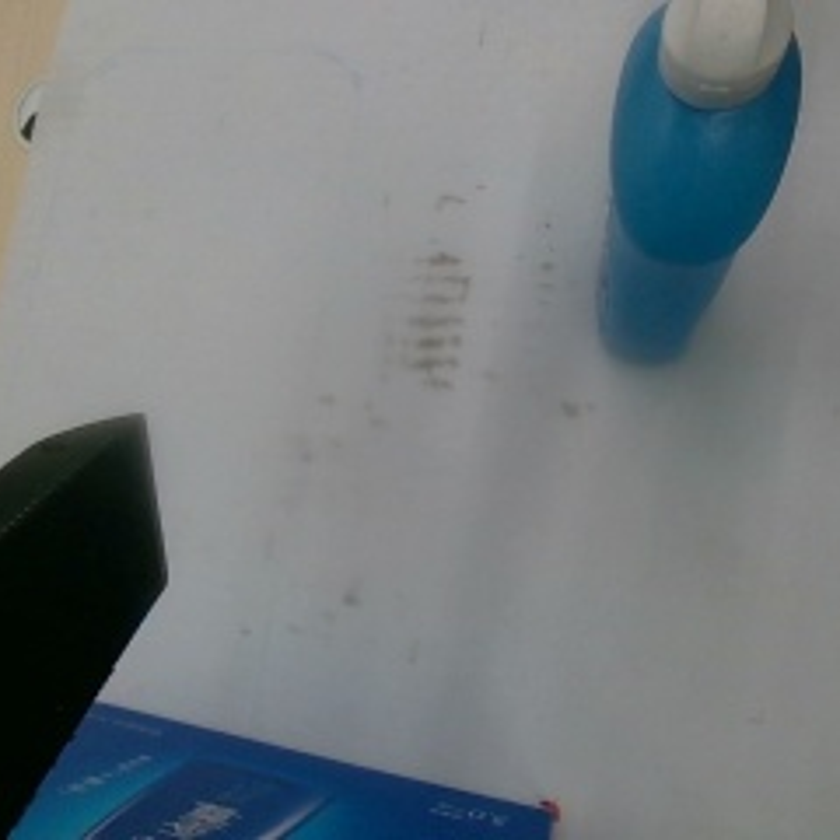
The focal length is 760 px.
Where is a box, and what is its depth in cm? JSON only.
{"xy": [152, 778], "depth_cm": 30.5}
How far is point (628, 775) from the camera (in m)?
0.35
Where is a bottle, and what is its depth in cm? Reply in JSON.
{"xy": [708, 82], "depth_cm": 20.1}
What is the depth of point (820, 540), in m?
0.35
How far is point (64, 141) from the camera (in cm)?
45.8
